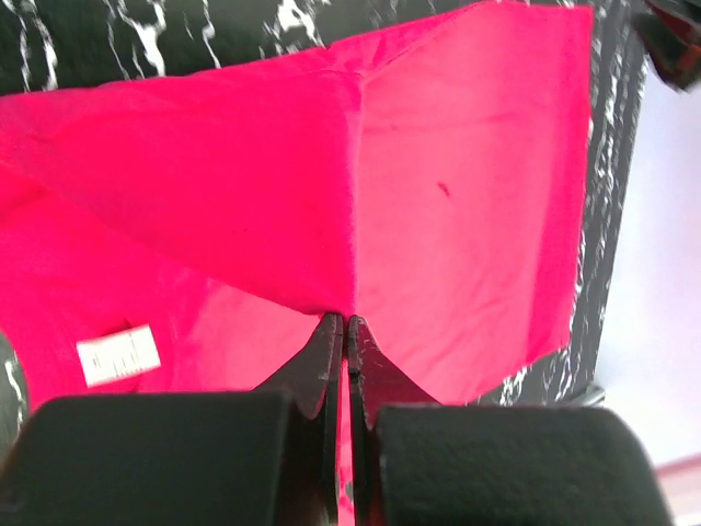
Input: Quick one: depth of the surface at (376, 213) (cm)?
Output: 38 centimetres
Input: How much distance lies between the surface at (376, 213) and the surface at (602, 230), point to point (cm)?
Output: 47 centimetres
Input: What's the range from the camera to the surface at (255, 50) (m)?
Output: 0.29 metres
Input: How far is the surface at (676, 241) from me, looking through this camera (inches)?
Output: 27 inches
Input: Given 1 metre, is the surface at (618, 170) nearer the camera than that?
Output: yep
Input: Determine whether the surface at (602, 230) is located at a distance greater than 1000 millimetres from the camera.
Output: nope
